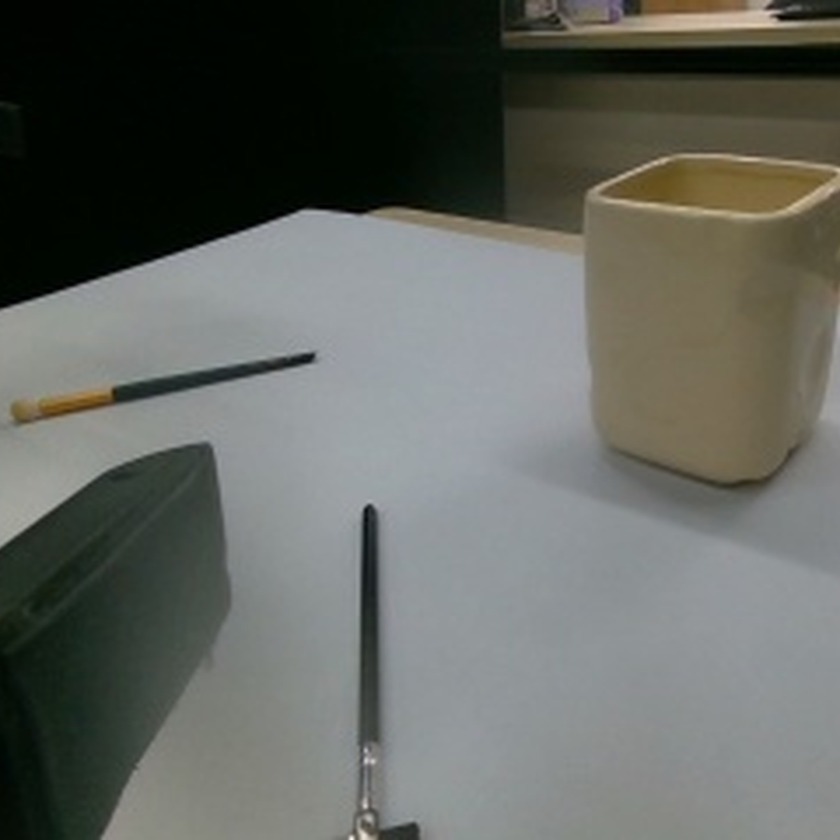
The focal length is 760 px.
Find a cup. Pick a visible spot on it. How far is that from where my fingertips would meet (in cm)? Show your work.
Where the fingertips would meet: at (580, 462), depth ≈ 11.2 cm
Cup: at (715, 229), depth ≈ 24.5 cm
Forward = object depth - fingertip depth = 24.5 - 11.2 = 13.3 cm
Right of the fingertips ≈ 5.4 cm
Down from the fingertips ≈ -6.7 cm
Total distance = √(forward² + right² + down²) = √(13.3² + 5.4² + (-6.7)²) = 15.8 cm
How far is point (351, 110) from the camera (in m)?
1.12
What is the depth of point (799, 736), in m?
0.20
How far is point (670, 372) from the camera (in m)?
0.28
